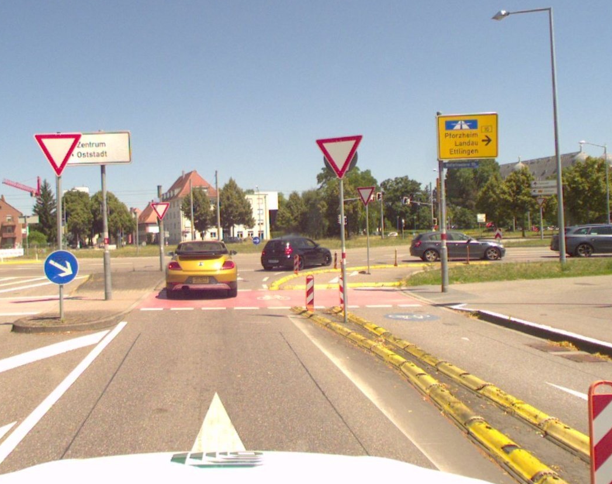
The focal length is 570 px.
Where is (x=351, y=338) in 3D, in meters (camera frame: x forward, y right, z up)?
(8.55, 0.56, -1.39)

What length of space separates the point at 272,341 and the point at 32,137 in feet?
16.7

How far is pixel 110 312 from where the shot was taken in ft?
34.1

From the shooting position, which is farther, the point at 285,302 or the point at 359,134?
the point at 285,302

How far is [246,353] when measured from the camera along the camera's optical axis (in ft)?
24.1

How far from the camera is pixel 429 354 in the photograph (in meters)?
7.20

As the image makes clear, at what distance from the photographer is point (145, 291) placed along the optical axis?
51.6 feet

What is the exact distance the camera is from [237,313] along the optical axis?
36.6ft

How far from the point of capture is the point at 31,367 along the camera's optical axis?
6.24 meters

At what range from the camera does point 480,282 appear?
57.9 ft

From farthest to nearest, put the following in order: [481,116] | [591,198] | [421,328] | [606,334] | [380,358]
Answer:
[591,198], [481,116], [421,328], [606,334], [380,358]

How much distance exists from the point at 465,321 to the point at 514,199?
7349 centimetres

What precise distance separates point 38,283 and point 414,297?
15.1 metres

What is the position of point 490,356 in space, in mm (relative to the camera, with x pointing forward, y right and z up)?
(7552, 2179, -1399)

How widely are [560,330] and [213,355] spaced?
5.06 metres

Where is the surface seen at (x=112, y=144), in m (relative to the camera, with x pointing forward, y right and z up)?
(13.45, -4.90, 2.39)

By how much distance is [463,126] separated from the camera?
1494 cm

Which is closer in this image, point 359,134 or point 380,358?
point 380,358

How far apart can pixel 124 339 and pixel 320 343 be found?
9.50ft

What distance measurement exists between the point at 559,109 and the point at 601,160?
5211cm

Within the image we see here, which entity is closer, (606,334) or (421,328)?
(606,334)

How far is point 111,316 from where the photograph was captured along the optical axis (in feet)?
31.6

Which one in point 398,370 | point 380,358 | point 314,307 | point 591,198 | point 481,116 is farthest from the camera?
point 591,198
